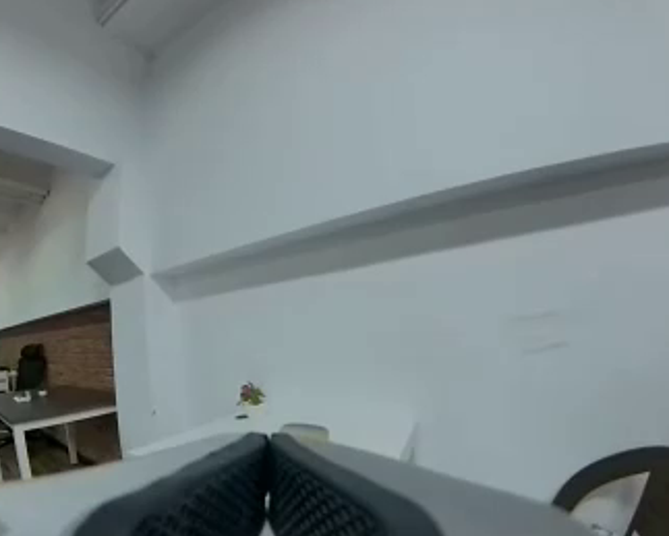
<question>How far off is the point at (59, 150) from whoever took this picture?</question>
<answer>about 120 centimetres</answer>
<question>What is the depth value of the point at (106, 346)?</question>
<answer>about 193 centimetres</answer>
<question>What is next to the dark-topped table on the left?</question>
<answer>A black office chair.</answer>
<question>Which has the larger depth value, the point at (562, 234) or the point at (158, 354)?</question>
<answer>the point at (158, 354)</answer>
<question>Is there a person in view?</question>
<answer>No, nobody is visible.</answer>
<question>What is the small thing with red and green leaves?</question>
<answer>A potted plant.</answer>
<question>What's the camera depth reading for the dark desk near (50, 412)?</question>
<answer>about 129 centimetres</answer>
